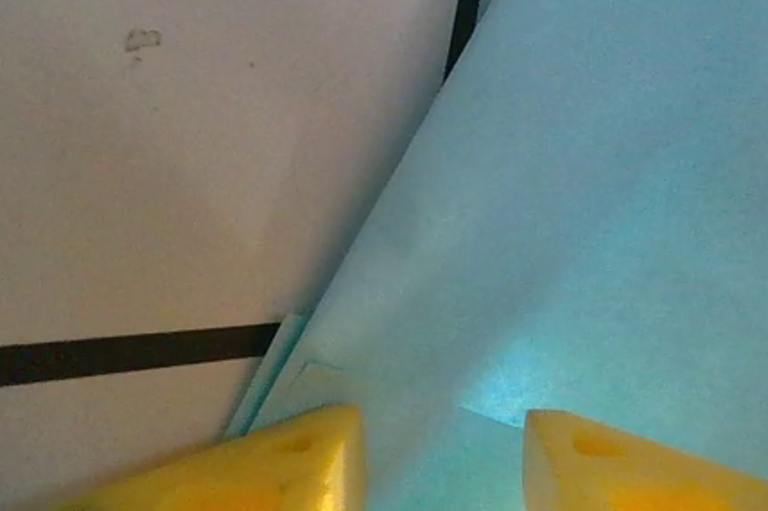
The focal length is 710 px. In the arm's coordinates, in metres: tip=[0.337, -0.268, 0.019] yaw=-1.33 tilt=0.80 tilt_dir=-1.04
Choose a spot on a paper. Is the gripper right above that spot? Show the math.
Paper: pixel (632, 199)
Going straight down, the gripper lands at: (409, 421)
Error right in the picture ≈ 0.054 m
Error up in the picture ≈ 0.022 m
Picture right, in the arm's axes = (cos(yaw), sin(yaw)) = (cos(-1.33), sin(-1.33)) = (0.238, -0.971)
Picture up, in the arm's axes = (-sin(yaw), cos(yaw)) = (0.971, 0.238)
Move = error right · picture right + error up · picture up = 0.054 · (0.238, -0.971) + 0.022 · (0.971, 0.238) = (0.034, -0.047) m
Target = tip + move = (0.337, -0.268) + (0.034, -0.047) = (0.371, -0.315) m
Distance to move = √(0.034² + (-0.047)²) = 0.058 m
Lined up (within 0.02 m)? 0.058 ≥ 0.02, so no
